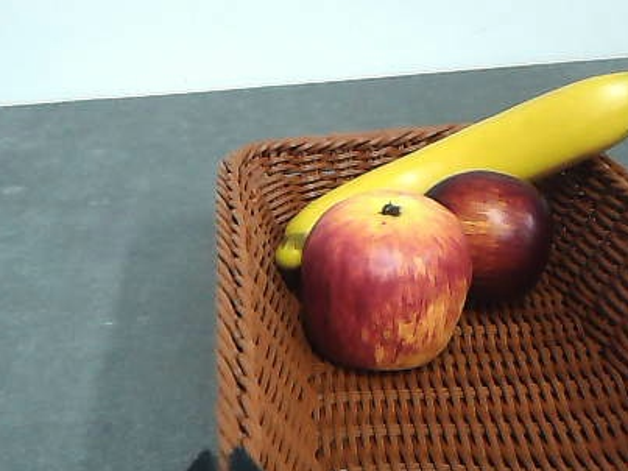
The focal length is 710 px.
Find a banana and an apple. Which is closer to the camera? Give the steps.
Banana: pixel (563, 127), depth ~ 33.6 cm
Apple: pixel (387, 264), depth ~ 27.3 cm
Compare the depths: 27.3 < 33.6
Closer to the camera: apple
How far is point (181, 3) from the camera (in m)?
0.658
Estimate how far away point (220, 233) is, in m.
0.321
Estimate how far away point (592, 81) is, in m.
0.337
